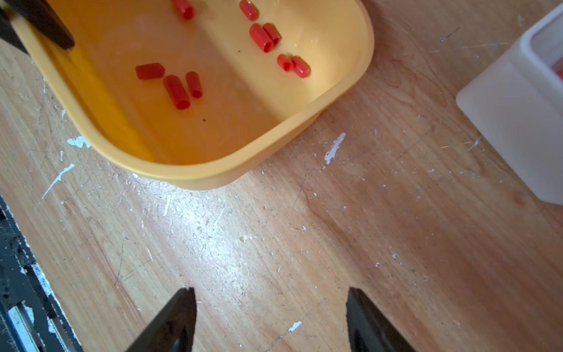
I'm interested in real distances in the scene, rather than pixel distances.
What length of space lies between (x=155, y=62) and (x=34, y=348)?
287 mm

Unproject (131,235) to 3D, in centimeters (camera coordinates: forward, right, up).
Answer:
(21.2, -14.3, -5.3)

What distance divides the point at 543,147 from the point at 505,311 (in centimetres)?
11.2

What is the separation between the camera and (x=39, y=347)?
22.0 centimetres

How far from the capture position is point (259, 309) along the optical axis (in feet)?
0.63

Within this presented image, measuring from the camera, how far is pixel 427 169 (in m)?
0.18

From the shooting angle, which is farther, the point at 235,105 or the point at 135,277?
the point at 135,277

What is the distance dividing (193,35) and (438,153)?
221mm

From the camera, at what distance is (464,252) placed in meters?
0.17

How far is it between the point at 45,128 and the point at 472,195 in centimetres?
40.1

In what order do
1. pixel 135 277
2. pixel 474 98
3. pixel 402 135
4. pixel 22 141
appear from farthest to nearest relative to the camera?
pixel 22 141 > pixel 135 277 > pixel 402 135 > pixel 474 98

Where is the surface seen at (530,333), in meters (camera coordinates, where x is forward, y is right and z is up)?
(0.167, 0.175, -0.103)

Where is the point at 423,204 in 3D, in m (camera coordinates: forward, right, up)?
(0.180, 0.109, -0.021)

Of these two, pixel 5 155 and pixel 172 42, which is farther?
pixel 5 155

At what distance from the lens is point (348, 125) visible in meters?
0.19

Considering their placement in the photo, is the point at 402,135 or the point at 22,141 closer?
the point at 402,135

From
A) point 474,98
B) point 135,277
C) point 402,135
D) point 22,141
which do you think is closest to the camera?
point 474,98

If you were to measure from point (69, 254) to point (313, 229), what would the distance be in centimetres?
24.1

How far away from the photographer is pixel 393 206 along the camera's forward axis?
0.599 feet

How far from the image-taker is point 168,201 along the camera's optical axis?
8.22 inches

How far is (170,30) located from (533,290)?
335 millimetres

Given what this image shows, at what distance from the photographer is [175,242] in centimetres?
20.6

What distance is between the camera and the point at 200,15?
19.9 centimetres
